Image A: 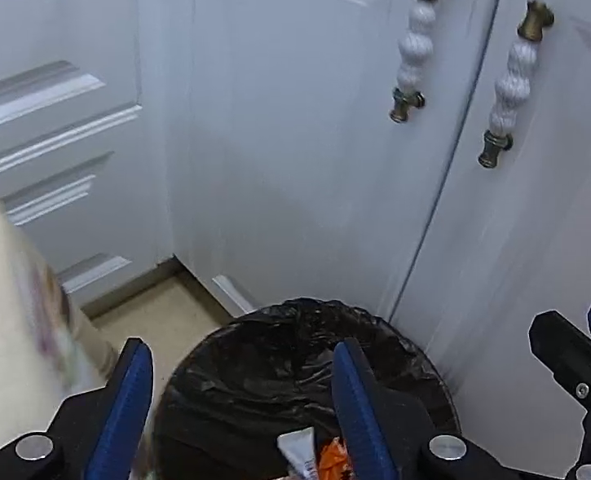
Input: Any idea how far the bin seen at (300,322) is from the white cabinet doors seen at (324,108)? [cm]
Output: 20.5 cm.
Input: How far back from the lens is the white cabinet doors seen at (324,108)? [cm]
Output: 43.6 cm.
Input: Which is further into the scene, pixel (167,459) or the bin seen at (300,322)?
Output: The bin seen at (300,322).
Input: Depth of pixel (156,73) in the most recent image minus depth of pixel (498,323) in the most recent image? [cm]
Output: 20.7 cm.
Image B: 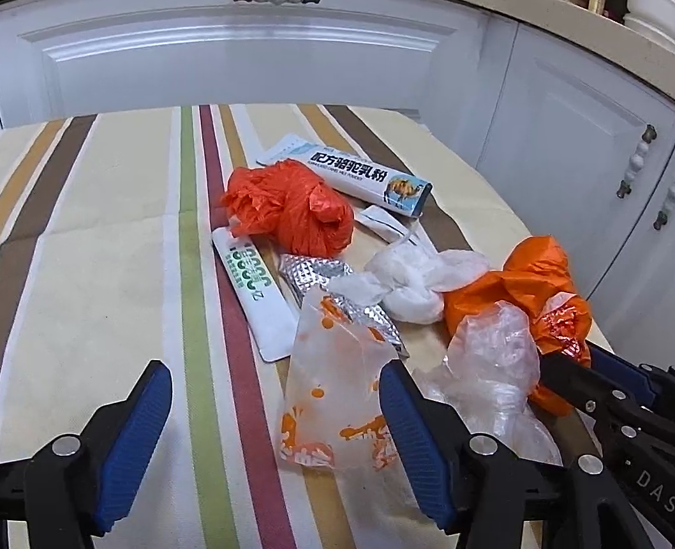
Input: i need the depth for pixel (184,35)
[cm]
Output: 41.0 cm.
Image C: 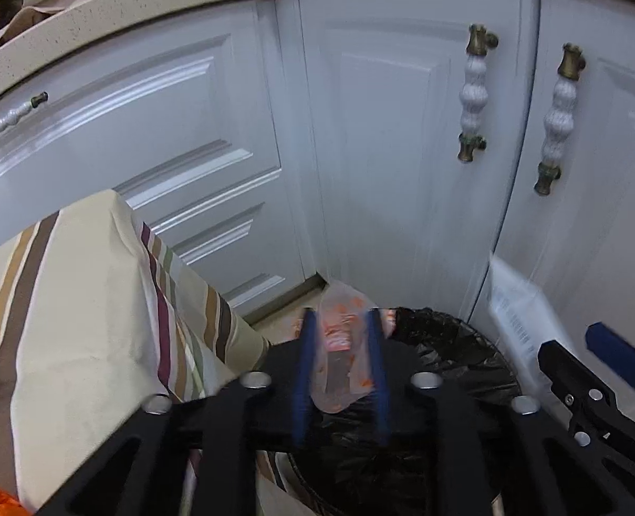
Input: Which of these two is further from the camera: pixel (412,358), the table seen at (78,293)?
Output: The table seen at (78,293).
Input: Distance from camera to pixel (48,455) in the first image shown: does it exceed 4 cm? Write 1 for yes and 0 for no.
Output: 1
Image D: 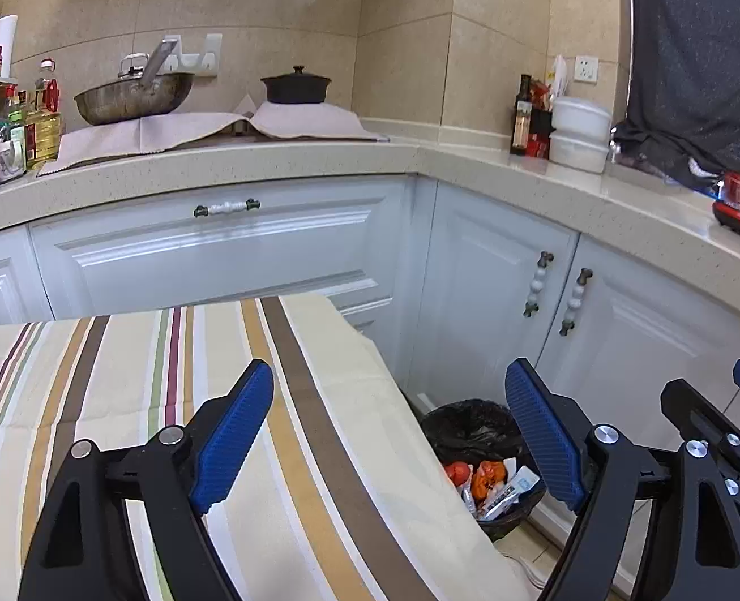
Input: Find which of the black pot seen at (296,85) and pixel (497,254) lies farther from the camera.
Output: The black pot seen at (296,85).
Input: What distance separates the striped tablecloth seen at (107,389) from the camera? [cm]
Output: 31.6 cm.
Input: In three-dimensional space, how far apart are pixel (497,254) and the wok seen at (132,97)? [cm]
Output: 79.5 cm.
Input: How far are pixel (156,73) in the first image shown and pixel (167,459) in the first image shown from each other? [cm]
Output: 46.3 cm.
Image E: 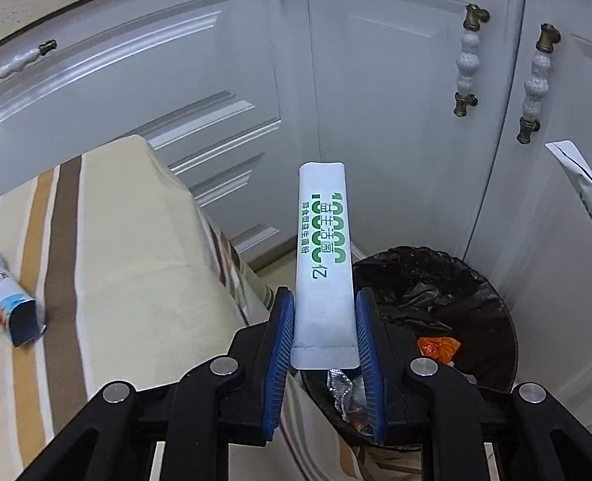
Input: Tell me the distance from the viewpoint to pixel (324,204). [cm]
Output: 14.4 cm.
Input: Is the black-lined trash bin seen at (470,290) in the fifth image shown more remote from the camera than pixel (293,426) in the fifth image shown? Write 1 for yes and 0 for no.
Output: 1
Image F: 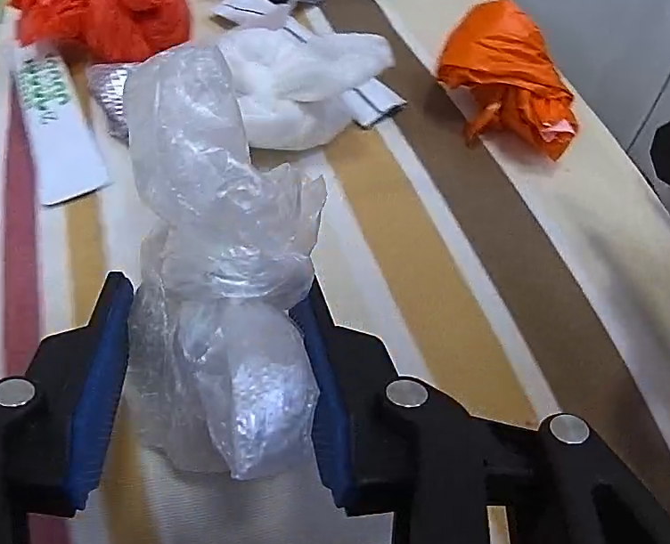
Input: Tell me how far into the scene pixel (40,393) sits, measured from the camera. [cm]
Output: 7.3 cm.
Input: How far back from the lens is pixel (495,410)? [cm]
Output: 14.3 cm.
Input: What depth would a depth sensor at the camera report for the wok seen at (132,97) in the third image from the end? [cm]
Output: 49.5 cm.
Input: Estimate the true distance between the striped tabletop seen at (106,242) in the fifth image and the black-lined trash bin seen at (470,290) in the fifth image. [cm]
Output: 42.8 cm.
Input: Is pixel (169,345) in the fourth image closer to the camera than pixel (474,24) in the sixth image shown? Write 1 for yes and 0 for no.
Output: 0
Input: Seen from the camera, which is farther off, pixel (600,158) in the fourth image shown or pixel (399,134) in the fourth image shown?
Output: Pixel (399,134) in the fourth image shown.
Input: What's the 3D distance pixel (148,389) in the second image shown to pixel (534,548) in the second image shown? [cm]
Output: 16.6 cm.
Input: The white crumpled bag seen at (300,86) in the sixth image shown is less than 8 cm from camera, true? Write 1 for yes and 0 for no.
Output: 0
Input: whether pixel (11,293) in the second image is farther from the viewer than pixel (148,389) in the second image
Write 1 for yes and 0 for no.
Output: 1
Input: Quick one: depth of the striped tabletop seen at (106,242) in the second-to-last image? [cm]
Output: 23.2 cm.
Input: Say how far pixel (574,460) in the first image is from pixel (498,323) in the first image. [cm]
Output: 15.9 cm.
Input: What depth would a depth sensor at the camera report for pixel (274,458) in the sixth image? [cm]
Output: 9.9 cm.
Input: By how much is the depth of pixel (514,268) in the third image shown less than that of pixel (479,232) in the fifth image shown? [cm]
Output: 13.1 cm.
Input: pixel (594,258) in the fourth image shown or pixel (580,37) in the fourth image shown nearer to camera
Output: Pixel (594,258) in the fourth image shown.
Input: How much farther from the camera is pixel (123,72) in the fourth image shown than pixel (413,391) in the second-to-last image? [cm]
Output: 44.9 cm.
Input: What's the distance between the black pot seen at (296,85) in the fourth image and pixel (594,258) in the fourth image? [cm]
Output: 75.3 cm.
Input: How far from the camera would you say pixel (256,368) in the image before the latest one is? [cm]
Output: 8.4 cm.
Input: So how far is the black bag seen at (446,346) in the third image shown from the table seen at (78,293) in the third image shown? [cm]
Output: 40.3 cm.
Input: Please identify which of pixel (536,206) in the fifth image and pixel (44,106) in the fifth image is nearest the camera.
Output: Pixel (536,206) in the fifth image.
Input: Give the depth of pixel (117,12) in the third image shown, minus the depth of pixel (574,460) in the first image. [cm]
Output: -11.8 cm.
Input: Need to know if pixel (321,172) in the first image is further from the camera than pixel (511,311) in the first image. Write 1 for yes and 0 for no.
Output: 1
